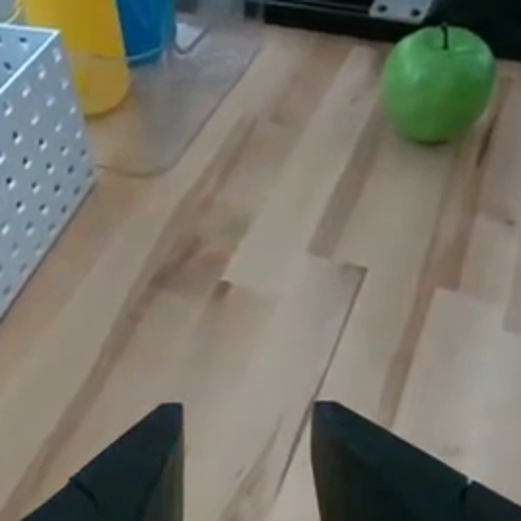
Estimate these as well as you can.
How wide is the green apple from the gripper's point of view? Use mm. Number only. 75
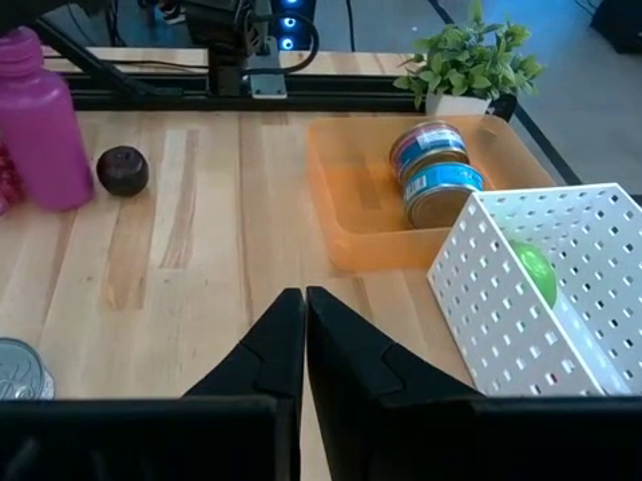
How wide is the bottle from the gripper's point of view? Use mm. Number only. 75
